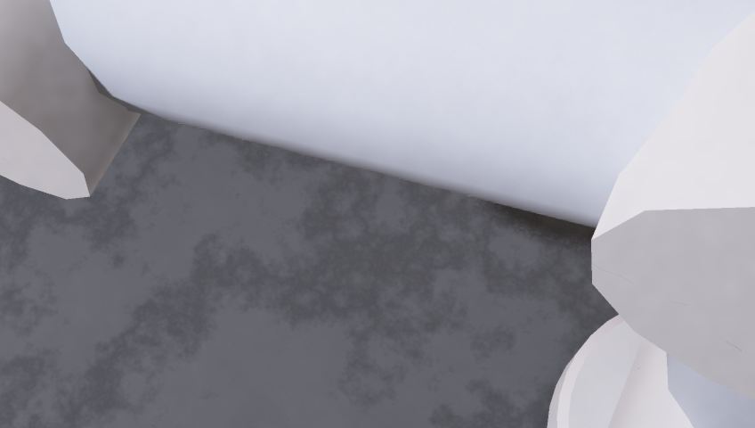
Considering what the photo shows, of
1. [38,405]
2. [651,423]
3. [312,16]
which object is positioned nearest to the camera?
[312,16]

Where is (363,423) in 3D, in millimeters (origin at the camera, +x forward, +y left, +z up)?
(437, 6, -93)

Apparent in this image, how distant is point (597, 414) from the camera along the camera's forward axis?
0.403 m

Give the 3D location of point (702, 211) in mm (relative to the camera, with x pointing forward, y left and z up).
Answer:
(135, -44, 0)

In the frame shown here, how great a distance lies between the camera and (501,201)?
0.195 m

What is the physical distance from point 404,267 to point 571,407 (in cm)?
10.4

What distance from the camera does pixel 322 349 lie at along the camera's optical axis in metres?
0.449

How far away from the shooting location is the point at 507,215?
47.2 cm

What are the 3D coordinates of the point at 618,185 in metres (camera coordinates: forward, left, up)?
(0.162, -0.040, 0.005)

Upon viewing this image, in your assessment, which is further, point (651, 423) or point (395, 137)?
point (651, 423)

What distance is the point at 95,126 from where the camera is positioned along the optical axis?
0.728 ft

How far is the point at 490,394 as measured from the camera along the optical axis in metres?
0.442

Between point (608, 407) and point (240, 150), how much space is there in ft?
0.698

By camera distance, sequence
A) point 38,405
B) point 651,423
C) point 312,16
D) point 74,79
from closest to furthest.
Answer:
point 312,16 → point 74,79 → point 651,423 → point 38,405

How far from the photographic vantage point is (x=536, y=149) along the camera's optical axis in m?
0.169

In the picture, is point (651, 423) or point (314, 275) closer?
point (651, 423)

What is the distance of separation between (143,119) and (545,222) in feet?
0.671

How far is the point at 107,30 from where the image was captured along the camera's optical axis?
0.661 feet

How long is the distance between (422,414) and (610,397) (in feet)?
0.275

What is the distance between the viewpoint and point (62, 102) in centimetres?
21.0

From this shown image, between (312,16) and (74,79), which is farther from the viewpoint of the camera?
(74,79)

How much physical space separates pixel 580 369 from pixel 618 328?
2.4 cm

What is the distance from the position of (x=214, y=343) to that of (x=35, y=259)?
0.096m
